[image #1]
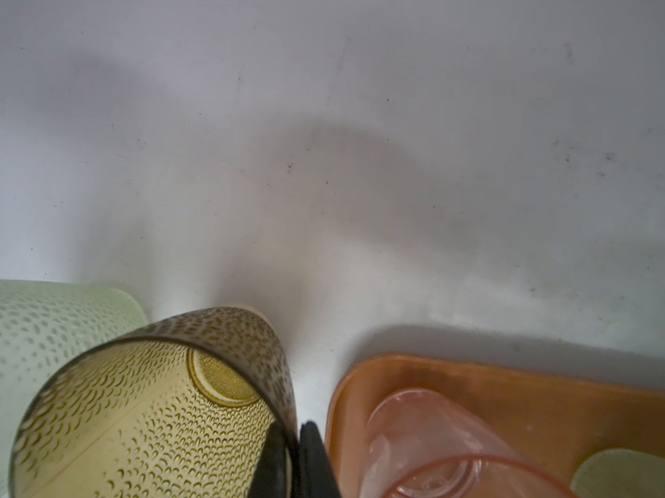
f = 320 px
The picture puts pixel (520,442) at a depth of 0.171 meters.
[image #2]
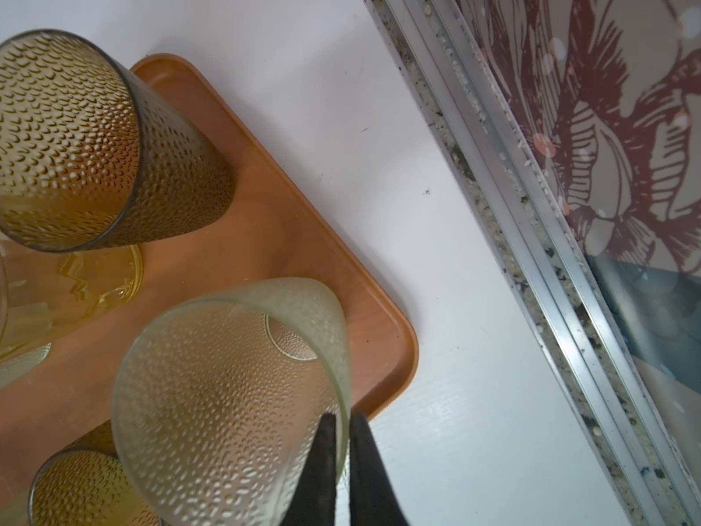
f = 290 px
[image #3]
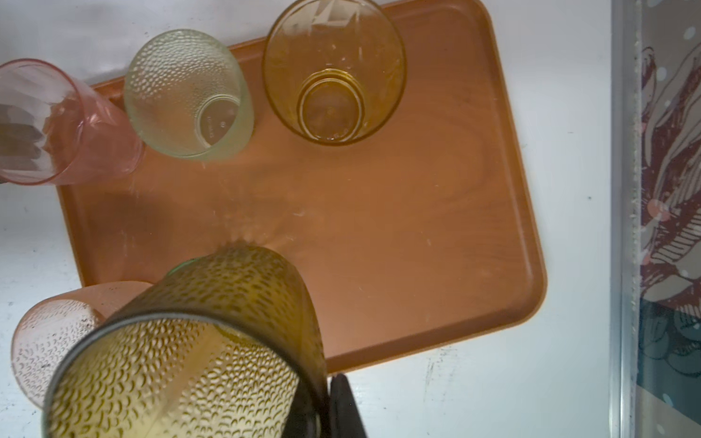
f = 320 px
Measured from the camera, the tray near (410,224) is 0.281 meters away.
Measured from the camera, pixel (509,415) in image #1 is 0.171 meters away.
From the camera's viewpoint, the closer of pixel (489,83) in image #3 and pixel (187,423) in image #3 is pixel (187,423) in image #3.
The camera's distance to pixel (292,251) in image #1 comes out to 0.175 meters.
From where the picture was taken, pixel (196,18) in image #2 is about 0.196 meters away.
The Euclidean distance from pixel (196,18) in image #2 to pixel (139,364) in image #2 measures 0.216 meters.
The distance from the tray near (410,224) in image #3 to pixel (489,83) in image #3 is 0.130 meters.
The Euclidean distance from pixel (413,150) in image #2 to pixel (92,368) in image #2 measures 0.284 meters.
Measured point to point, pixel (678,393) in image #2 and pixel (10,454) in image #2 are 0.512 meters apart.
